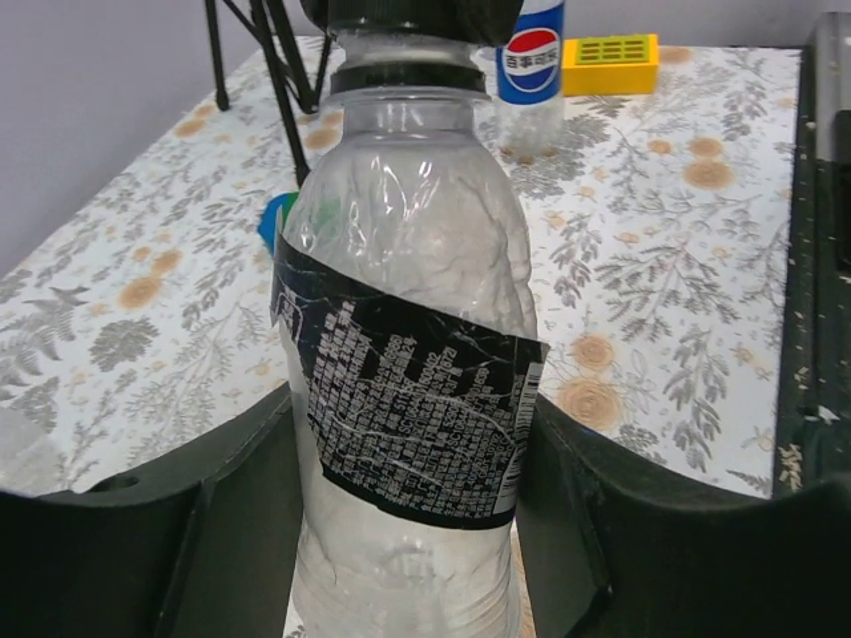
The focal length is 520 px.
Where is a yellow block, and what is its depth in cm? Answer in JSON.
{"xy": [599, 73], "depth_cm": 54.5}
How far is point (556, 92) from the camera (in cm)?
46.0
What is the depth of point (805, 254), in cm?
39.0
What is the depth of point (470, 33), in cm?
9.1
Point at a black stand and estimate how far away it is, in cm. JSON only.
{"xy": [282, 80], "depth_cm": 49.4}
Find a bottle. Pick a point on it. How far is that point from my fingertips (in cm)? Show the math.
Where the fingertips would meet: at (410, 387), depth ≈ 14.9 cm
Bottle: at (529, 109), depth ≈ 46.7 cm
Forward = object depth - fingertip depth = 46.7 - 14.9 = 31.8 cm
Right of the fingertips ≈ 10.5 cm
Down from the fingertips ≈ -21.1 cm
Distance = sqrt(forward^2 + right^2 + down^2) = sqrt(31.8^2 + 10.5^2 + (-21.1)^2) = 39.6 cm
